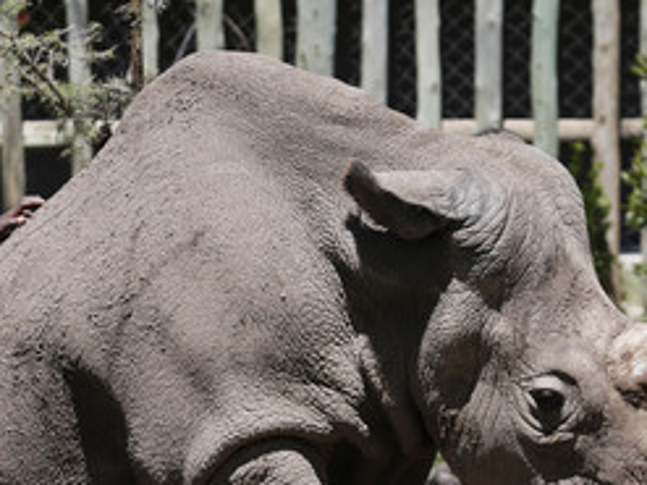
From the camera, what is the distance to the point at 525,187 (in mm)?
12042

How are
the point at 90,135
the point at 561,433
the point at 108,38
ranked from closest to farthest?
the point at 561,433 → the point at 90,135 → the point at 108,38

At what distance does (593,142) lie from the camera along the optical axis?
25297 millimetres

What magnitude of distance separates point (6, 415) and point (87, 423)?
0.82 feet

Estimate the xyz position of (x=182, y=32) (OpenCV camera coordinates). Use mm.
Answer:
(-942, -1395, 29365)

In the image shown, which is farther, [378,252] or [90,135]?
[90,135]

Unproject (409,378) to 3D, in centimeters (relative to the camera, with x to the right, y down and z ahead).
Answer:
(23, 37, 1197)

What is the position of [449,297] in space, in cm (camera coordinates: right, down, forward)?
(34, 15, 1177)

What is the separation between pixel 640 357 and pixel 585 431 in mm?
279

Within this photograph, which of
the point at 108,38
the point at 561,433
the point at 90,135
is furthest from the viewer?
the point at 108,38

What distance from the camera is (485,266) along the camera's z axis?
38.4 ft

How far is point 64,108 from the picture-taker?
706 inches

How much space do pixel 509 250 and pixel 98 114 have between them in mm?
6772

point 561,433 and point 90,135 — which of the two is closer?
point 561,433

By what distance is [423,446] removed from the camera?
485 inches

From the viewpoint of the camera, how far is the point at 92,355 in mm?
12091

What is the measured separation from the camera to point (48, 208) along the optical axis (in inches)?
508

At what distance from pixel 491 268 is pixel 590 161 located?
45.3 ft

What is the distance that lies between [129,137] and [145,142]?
0.17 meters

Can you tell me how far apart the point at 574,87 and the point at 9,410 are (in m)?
19.7

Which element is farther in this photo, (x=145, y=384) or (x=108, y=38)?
(x=108, y=38)

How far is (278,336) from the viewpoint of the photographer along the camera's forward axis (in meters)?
11.7

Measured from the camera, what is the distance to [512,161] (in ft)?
40.6
